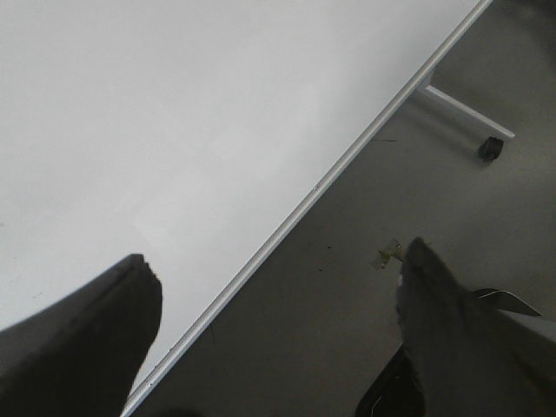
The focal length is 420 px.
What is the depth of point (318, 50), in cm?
45.1
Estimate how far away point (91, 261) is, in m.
0.373
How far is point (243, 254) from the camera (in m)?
0.481
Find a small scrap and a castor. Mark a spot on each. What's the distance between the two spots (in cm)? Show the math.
Small scrap: at (388, 254), depth: about 115.8 cm
Castor: at (493, 148), depth: about 120.3 cm
Offset across the image: about 42.0 cm
Depth offset = 120.3 - 115.8 = 4.5 cm
Distance = sqrt(offset across the image^2 + depth offset^2) = sqrt(42.0^2 + 4.5^2) = 42.2 cm
